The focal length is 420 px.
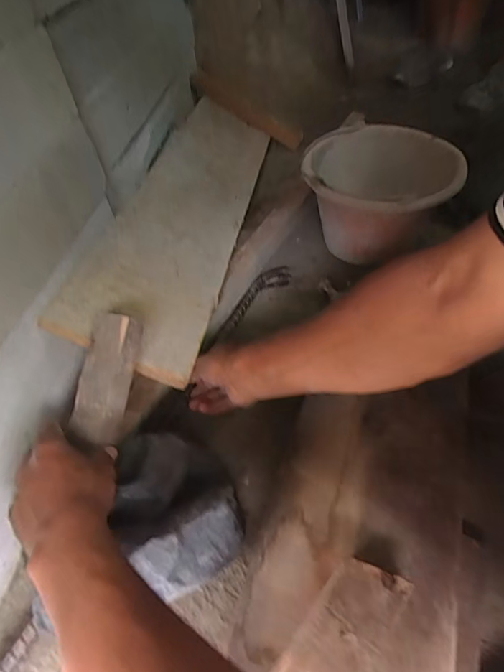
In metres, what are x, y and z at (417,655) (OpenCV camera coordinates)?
(0.137, 0.265, 0.345)

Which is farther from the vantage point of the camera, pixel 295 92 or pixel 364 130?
pixel 295 92

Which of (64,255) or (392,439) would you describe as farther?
(64,255)

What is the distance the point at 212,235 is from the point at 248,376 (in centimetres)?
31.9

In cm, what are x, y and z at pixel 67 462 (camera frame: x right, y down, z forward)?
(-15.3, 10.5, 34.5)

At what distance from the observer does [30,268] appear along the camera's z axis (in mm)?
464

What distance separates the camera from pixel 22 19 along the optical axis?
0.429m

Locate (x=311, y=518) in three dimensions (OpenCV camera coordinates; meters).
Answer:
(0.060, 0.182, 0.416)

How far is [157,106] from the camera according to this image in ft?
2.779

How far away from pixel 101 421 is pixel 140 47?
0.705 meters

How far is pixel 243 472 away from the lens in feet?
1.805

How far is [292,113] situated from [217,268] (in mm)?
731

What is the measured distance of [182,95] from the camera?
0.919 m

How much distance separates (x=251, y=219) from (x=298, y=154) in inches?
12.91

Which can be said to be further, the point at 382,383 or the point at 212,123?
the point at 212,123

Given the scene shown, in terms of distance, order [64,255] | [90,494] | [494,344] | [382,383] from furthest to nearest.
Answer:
1. [64,255]
2. [382,383]
3. [90,494]
4. [494,344]

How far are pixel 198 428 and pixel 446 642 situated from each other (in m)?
0.359

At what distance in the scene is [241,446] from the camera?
57.4 cm

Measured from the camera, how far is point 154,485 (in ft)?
1.272

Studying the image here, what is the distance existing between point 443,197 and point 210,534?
0.552 metres

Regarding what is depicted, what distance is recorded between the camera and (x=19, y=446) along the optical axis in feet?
1.516

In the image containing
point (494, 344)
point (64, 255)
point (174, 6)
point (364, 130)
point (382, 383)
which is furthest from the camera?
point (174, 6)

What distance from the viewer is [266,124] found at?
1.054m
